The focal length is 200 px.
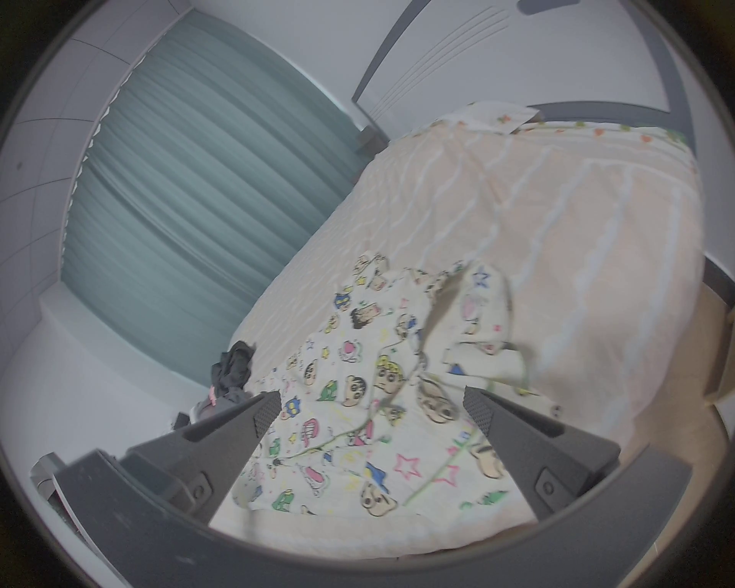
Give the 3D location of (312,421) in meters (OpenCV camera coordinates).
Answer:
(-0.090, 0.207, 0.284)

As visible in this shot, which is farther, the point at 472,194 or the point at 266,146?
the point at 266,146

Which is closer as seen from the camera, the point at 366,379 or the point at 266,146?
the point at 366,379

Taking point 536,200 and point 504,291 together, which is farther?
point 536,200

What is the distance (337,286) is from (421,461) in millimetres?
363

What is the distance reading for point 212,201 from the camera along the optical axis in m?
1.243

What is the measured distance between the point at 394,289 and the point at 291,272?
0.926 metres

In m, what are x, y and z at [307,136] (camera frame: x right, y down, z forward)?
(-0.466, -1.227, 1.263)

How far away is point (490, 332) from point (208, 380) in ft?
9.604

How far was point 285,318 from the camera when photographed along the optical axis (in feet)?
2.252

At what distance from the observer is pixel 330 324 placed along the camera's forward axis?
15.63 inches

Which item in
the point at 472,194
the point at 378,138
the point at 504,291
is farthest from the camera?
the point at 378,138

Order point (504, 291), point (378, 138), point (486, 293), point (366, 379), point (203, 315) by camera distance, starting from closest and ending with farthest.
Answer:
point (504, 291)
point (486, 293)
point (366, 379)
point (378, 138)
point (203, 315)

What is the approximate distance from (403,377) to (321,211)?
1.628 meters

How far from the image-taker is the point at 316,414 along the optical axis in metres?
0.285

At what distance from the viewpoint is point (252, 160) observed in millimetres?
1215

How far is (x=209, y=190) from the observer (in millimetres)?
1200

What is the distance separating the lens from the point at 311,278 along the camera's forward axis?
0.724 metres

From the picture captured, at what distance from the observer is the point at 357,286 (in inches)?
15.97

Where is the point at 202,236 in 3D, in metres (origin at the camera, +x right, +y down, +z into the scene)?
(-1.385, -0.481, 1.332)

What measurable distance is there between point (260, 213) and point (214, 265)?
62.5 centimetres

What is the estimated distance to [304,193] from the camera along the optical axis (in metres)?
1.466

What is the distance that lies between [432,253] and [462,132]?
0.317m
